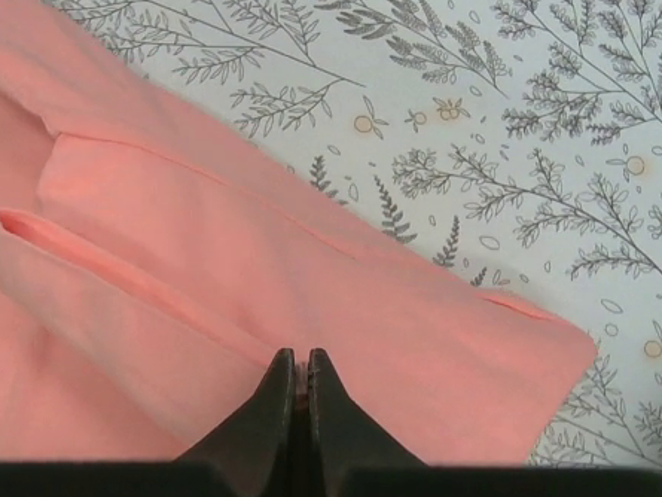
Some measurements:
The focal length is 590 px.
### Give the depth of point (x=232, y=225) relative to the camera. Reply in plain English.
Seen from the camera, point (x=232, y=225) lies at a depth of 9.8 in.

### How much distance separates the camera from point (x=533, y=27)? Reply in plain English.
The depth of point (x=533, y=27) is 11.7 in.

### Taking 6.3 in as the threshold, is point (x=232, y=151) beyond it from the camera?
yes

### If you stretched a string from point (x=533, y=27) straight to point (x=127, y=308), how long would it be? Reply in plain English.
Between point (x=533, y=27) and point (x=127, y=308), the distance is 9.4 in.

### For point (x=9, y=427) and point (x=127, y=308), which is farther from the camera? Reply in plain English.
Out of point (x=9, y=427) and point (x=127, y=308), the one further from the camera is point (x=9, y=427).

